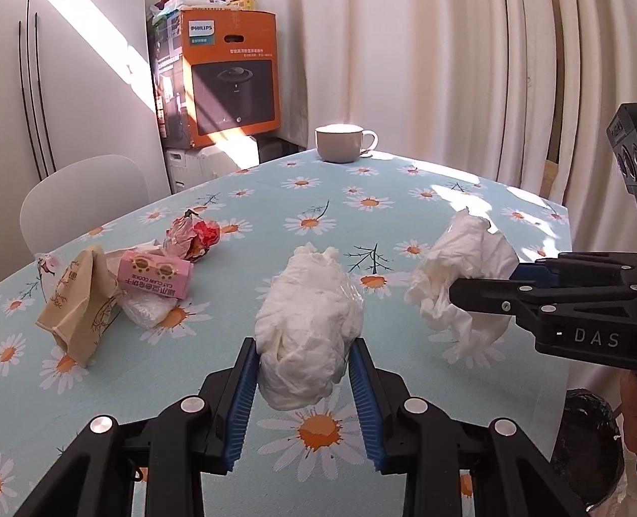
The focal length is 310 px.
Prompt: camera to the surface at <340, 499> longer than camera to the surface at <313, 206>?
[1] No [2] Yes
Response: 1

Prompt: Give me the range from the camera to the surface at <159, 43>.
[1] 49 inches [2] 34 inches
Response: 2

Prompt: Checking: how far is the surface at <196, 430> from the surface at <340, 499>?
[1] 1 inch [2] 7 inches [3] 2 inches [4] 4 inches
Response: 4

